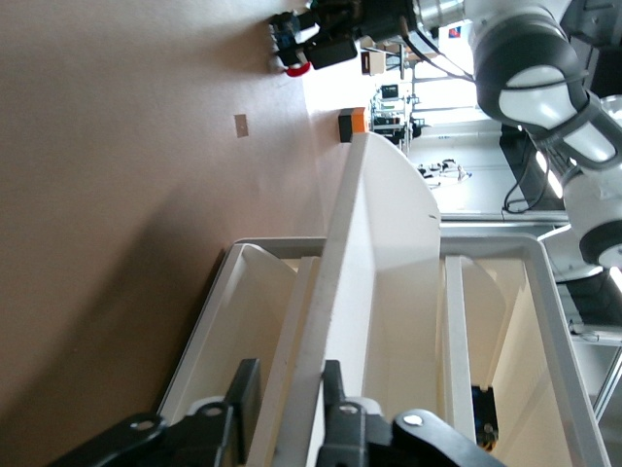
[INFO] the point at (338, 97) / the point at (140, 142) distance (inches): 31
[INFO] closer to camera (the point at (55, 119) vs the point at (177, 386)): point at (55, 119)
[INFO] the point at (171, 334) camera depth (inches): 12
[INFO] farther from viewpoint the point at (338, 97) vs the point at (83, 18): point at (338, 97)
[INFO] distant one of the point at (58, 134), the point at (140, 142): point at (140, 142)
